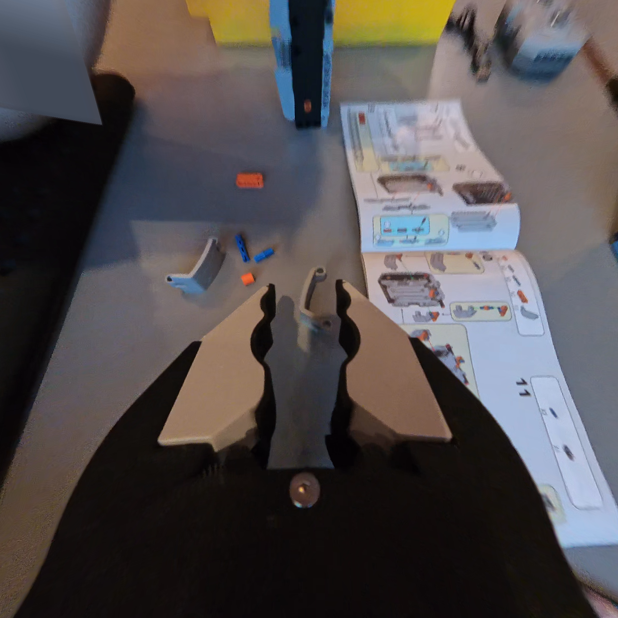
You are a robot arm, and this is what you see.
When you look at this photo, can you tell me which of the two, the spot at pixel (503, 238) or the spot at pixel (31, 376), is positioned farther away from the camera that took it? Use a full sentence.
In terms of distance to the camera, between the spot at pixel (503, 238) and the spot at pixel (31, 376) the larger belongs to the spot at pixel (503, 238).

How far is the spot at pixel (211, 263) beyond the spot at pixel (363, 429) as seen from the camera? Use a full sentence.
The front-to-back separation from the spot at pixel (363, 429) back to the spot at pixel (211, 263) is 0.118 meters.

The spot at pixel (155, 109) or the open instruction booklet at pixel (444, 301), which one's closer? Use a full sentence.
When the open instruction booklet at pixel (444, 301) and the spot at pixel (155, 109) are compared by distance to the camera, the closer is the open instruction booklet at pixel (444, 301).

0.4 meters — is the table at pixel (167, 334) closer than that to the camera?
yes

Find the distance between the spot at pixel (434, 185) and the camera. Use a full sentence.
The z-distance from the camera to the spot at pixel (434, 185) is 0.214 meters.

